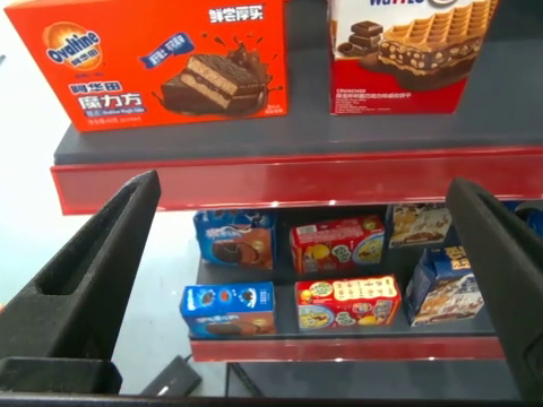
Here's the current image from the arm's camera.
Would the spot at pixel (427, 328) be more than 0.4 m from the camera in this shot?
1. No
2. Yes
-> 2. Yes
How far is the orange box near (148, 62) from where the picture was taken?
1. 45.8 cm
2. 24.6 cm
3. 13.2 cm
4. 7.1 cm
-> 2. 24.6 cm
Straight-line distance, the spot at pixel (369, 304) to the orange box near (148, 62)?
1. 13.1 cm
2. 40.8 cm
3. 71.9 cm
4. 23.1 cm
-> 2. 40.8 cm
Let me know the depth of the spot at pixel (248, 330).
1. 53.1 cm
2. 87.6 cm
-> 1. 53.1 cm
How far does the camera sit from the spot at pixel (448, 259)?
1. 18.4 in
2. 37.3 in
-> 1. 18.4 in
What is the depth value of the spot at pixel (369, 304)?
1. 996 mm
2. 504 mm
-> 2. 504 mm
